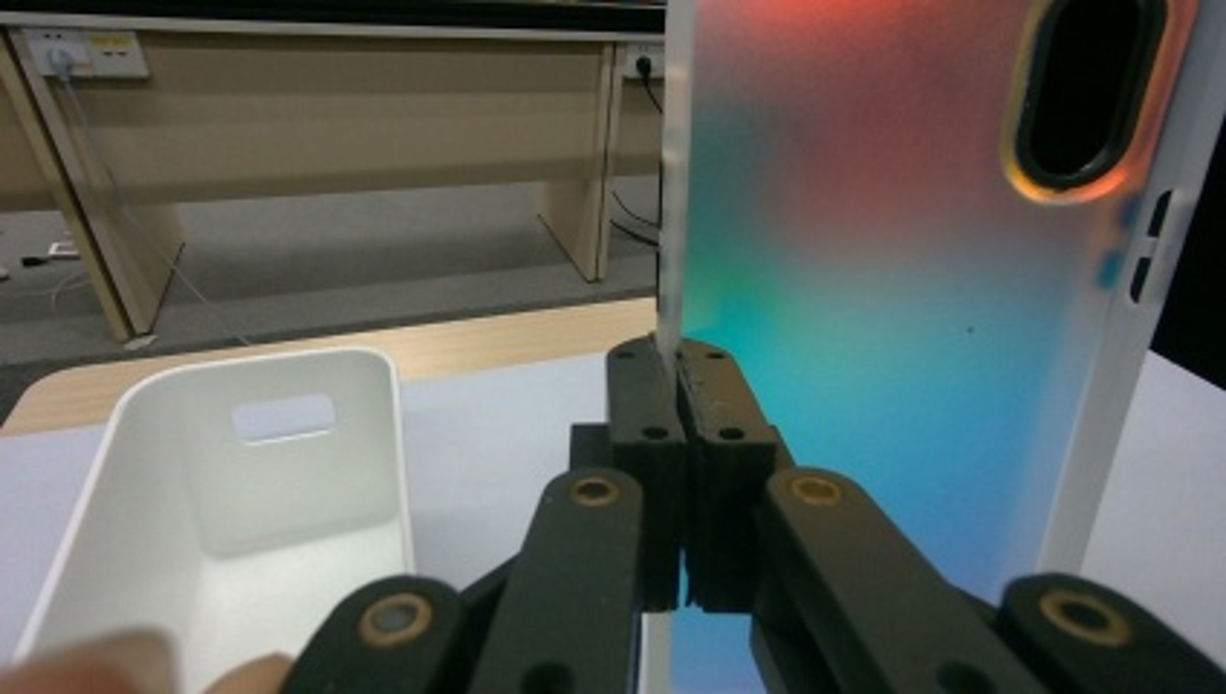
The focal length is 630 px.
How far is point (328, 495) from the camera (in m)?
0.284
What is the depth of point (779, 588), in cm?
6.9
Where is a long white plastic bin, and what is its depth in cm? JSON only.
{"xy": [241, 519], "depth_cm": 27.4}
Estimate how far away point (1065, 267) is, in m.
0.146
